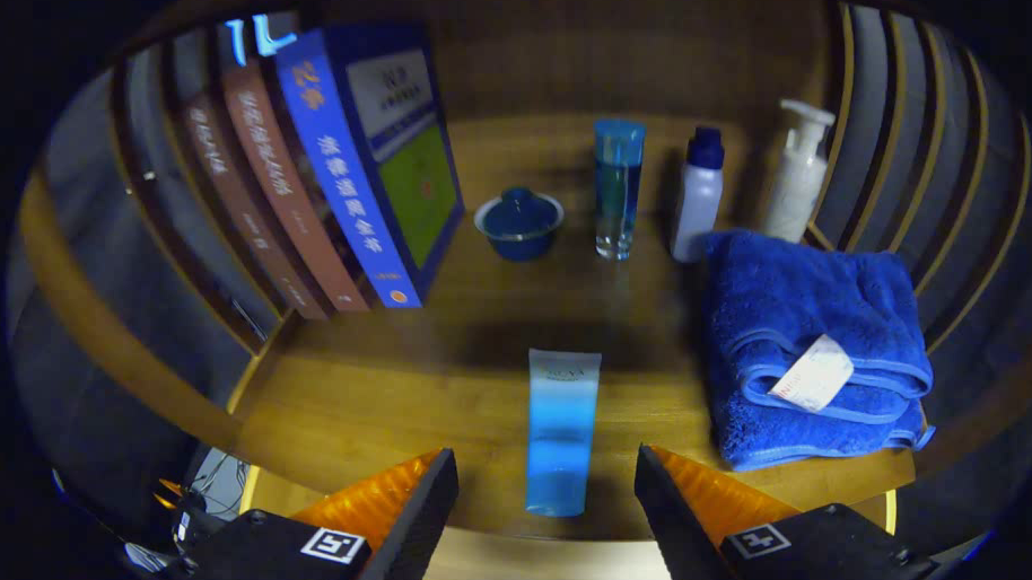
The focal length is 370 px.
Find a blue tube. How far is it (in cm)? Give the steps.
Position in the image: (560, 431)
Edge pixels: (528, 432), (591, 436)
Span in the image = sqrt((591 - 528)^2 + (436 - 432)^2) = 63 px
Physical span: about 3.9 cm
Distance = focal length * physical span / span in the image = 370 * 3.9 / 63 = 22.9 cm
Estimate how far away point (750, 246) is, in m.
0.220
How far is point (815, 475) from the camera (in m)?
0.174
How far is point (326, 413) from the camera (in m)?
0.239
